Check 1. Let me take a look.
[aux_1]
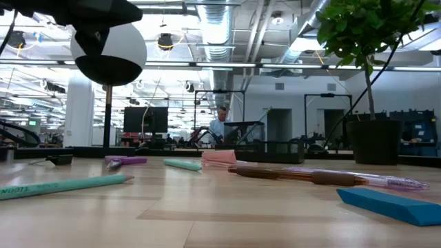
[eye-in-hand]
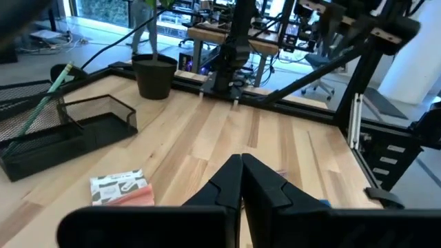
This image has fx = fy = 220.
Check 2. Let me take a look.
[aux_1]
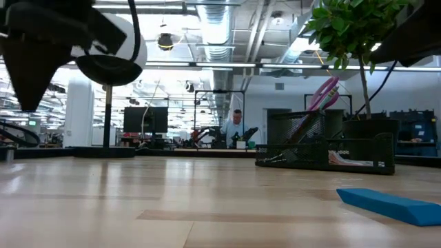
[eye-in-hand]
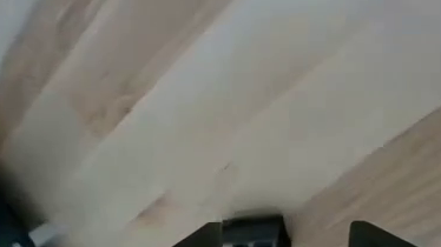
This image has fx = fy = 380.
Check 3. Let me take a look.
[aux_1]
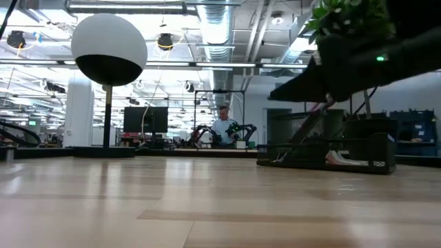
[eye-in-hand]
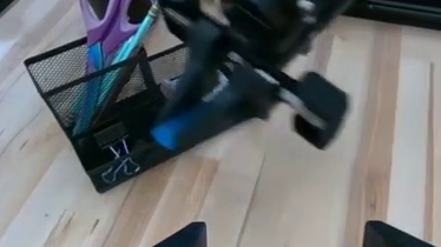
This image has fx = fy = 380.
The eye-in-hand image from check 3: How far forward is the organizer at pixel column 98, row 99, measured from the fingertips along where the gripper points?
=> Approx. 0.27 metres.
